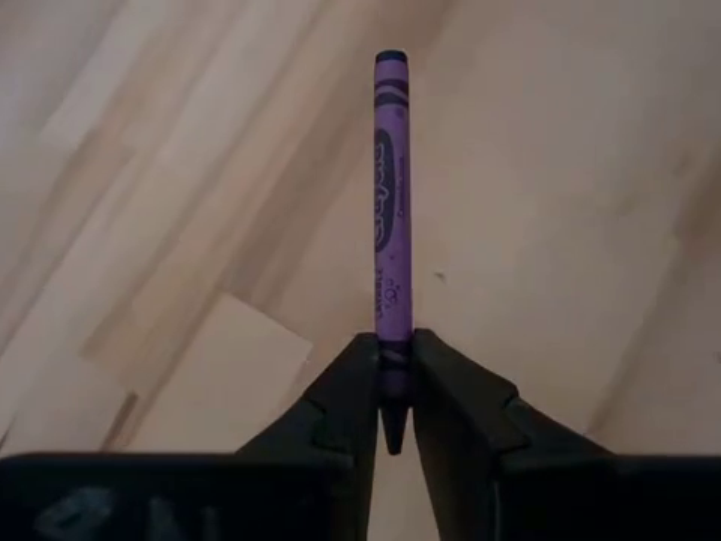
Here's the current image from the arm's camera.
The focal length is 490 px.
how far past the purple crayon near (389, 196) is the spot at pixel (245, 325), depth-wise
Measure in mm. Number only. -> 78
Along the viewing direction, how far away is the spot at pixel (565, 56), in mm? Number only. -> 185
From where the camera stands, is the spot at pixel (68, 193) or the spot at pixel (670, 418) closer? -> spot at pixel (670, 418)
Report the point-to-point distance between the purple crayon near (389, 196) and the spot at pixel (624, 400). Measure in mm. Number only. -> 111
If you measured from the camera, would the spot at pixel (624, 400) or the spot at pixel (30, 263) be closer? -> spot at pixel (624, 400)
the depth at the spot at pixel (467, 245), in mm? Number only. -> 176
